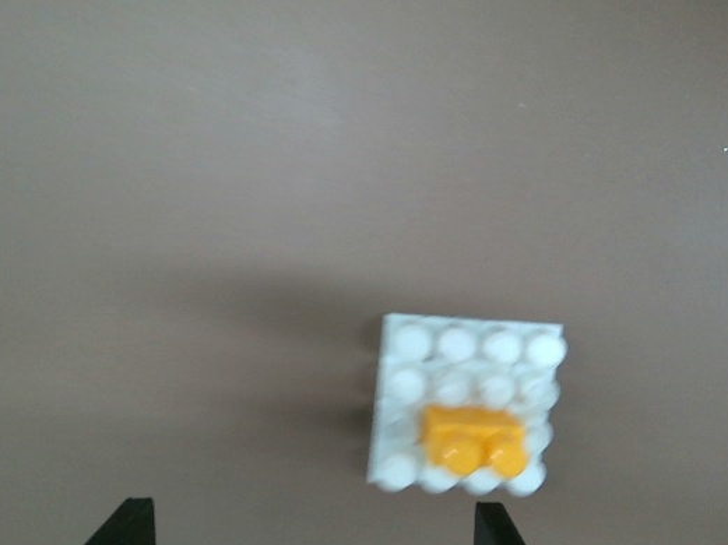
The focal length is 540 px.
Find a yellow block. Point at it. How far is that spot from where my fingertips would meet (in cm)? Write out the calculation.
Where the fingertips would meet: at (316, 512), depth ≈ 16.4 cm
Yellow block: at (466, 440), depth ≈ 35.8 cm
Forward = object depth - fingertip depth = 35.8 - 16.4 = 19.4 cm
Right of the fingertips ≈ 8.6 cm
Down from the fingertips ≈ 2.6 cm
Distance = sqrt(forward^2 + right^2 + down^2) = sqrt(19.4^2 + 8.6^2 + 2.6^2) = 21.4 cm
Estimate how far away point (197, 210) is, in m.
0.360
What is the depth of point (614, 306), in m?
0.400
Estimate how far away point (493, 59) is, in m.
0.356
